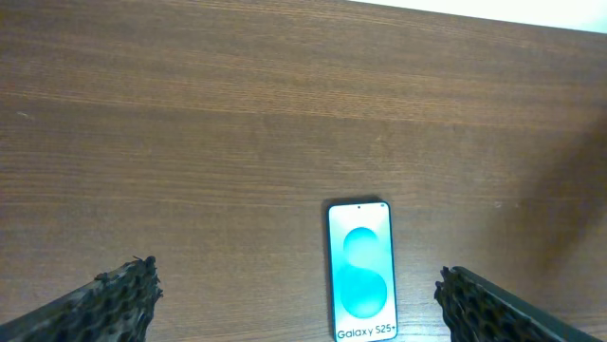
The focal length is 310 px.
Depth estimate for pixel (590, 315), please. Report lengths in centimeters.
About 41.3cm
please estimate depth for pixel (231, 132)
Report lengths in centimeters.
About 34.3cm
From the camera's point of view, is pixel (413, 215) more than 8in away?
Yes
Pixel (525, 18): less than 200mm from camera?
No
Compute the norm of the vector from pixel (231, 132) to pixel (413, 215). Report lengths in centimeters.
About 23.7cm
